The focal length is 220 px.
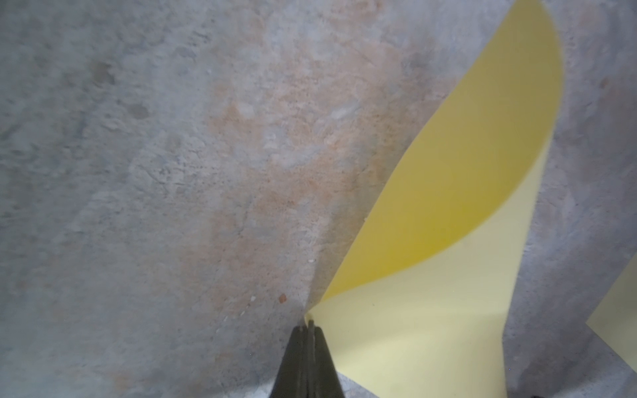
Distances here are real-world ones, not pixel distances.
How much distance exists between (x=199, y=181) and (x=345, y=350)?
0.084 meters

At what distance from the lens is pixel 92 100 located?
6.5 cm

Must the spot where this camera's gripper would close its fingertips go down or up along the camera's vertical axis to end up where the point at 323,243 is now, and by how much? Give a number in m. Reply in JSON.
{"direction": "up", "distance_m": 0.037}

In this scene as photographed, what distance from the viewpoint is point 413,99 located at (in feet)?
0.273

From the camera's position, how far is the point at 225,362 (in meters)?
0.086

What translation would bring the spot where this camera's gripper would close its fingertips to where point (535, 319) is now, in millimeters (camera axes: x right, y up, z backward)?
(116, -3, -19)

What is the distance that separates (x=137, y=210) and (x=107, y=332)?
42mm

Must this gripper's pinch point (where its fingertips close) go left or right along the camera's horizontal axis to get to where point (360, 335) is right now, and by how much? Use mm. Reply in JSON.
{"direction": "right", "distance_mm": 21}

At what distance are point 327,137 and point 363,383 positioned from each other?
99mm

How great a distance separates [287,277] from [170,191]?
0.049m

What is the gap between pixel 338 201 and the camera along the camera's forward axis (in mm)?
84

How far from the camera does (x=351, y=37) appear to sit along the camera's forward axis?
76mm

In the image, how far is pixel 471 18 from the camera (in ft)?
0.270

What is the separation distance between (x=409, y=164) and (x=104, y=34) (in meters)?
0.105

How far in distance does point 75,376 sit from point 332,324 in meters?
0.092

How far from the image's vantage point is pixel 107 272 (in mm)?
73

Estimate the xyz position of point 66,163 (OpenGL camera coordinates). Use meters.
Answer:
(-0.073, 0.012, -0.067)

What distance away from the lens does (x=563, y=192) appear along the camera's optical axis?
103mm

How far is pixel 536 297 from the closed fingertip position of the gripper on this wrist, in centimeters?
11.5

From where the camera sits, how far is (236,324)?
3.31 inches

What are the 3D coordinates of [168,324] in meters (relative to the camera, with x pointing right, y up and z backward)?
(-0.051, -0.039, -0.079)

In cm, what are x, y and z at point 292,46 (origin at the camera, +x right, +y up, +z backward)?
(-0.6, 4.9, -7.3)
